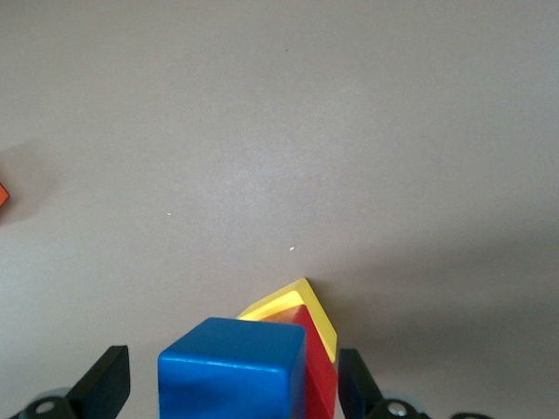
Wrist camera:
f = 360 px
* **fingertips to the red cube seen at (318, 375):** 4 centimetres
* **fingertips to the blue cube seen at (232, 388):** 4 centimetres
